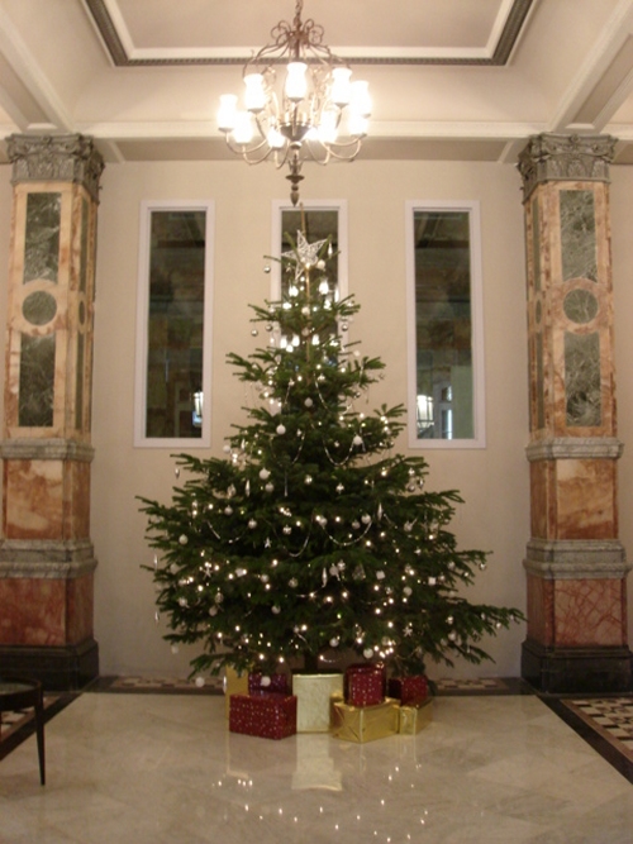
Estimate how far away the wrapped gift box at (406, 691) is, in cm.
562.9
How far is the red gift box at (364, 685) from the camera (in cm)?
528.5
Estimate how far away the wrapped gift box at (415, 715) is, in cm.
531.2
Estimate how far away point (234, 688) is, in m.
5.77
